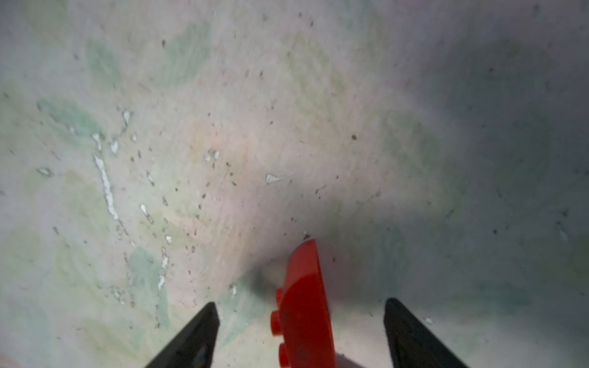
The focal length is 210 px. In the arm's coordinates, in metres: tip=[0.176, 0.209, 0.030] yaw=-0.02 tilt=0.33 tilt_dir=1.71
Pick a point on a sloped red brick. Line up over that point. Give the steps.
Sloped red brick: pixel (305, 318)
Where the gripper would land: (297, 307)
Offset right in the image ≈ 0.004 m
Offset up in the image ≈ 0.004 m
Image right, in the arm's axes = (cos(yaw), sin(yaw)) = (cos(-0.02), sin(-0.02)) = (1.000, -0.020)
Image up, in the arm's axes = (-sin(yaw), cos(yaw)) = (0.020, 1.000)
Move = offset right × image right + offset up × image up = 0.004 × (1.000, -0.020) + 0.004 × (0.020, 1.000) = (0.004, 0.004) m
New position = tip + move = (0.176, 0.209) + (0.004, 0.004) = (0.180, 0.213) m
Length of the move = √(0.004² + 0.004²) = 0.006 m
Lined up already (within 0.02 m)? 0.006 < 0.02, so yes
